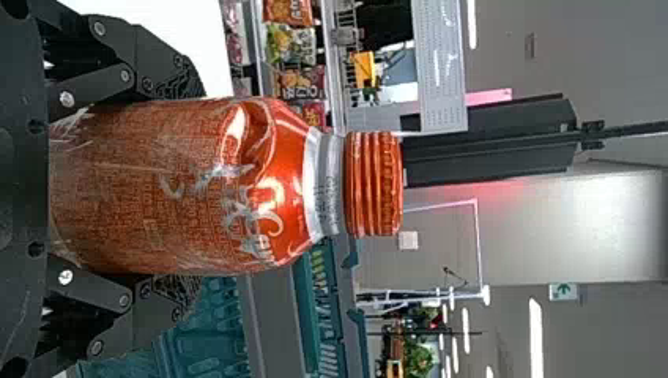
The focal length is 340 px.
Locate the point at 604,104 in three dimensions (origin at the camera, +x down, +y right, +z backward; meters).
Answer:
(-0.630, 2.051, -2.564)

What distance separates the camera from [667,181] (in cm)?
197.7

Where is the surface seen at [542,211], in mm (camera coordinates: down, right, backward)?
(152, 1304, -2119)

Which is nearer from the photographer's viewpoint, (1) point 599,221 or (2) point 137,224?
(2) point 137,224

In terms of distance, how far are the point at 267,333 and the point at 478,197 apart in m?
2.155

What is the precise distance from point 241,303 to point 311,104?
1.340 metres

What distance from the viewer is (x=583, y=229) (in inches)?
82.17

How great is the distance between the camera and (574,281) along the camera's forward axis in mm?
2137

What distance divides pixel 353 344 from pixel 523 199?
1939 mm

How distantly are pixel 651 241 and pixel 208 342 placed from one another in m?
2.661

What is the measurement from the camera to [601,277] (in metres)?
2.106

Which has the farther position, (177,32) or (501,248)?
(501,248)

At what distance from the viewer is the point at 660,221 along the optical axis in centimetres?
200.5

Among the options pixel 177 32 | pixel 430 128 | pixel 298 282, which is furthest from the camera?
pixel 430 128

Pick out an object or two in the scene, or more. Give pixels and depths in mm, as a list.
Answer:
- basket (208, 323): 298 mm
- orange bottle (205, 189): 112 mm

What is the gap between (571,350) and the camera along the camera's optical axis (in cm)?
317.0

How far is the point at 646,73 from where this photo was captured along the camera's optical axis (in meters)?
2.178

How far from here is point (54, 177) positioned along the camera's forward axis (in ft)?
0.410
